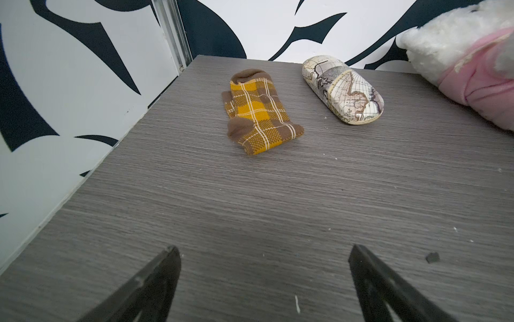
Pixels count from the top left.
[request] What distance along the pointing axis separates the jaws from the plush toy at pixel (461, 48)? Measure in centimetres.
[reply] 21.3 cm
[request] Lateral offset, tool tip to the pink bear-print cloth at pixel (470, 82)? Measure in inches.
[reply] 11.3 in to the right
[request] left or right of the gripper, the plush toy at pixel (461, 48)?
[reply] right
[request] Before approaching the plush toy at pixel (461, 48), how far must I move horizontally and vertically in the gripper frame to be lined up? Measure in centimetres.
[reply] 26.9 cm to the right, then 9.8 cm up
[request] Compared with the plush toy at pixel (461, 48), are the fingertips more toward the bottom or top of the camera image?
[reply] bottom
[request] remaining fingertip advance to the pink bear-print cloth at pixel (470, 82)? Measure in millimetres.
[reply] 199 mm
